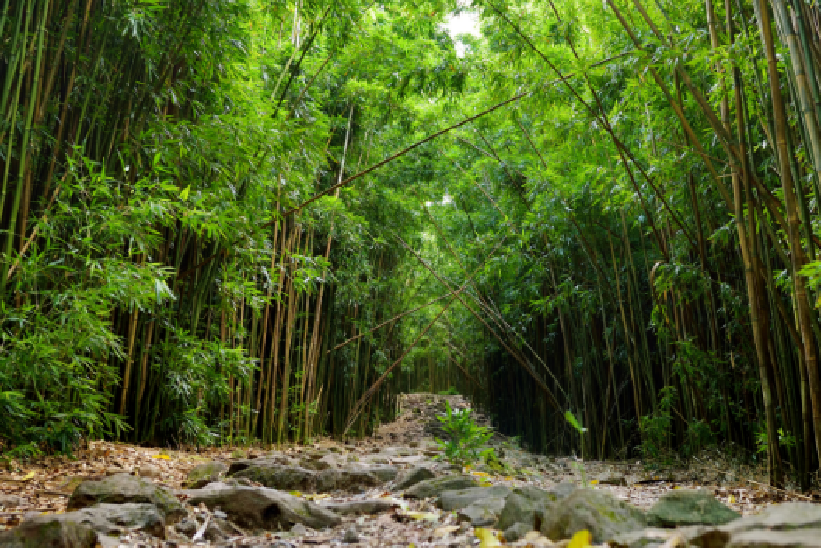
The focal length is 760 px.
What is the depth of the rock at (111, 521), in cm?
189.6
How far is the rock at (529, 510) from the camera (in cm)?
192.1
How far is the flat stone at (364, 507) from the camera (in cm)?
256.4
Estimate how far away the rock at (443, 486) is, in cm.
282.6
